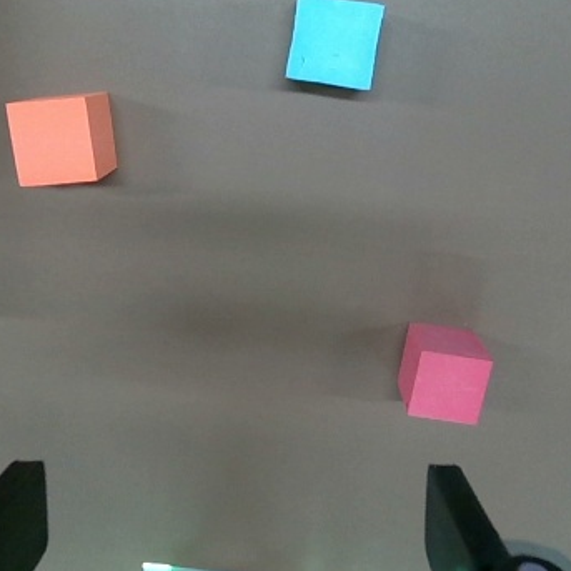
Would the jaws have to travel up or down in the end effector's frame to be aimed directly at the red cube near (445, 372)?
Down.

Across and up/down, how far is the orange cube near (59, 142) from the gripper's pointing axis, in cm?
15.2 cm to the left, then 10.3 cm up.

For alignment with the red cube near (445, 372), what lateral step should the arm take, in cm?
14.2 cm to the right.

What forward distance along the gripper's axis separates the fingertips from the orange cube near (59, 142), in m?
0.317 m.

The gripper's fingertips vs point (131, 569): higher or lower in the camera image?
Higher.

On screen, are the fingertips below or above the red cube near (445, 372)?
Below.

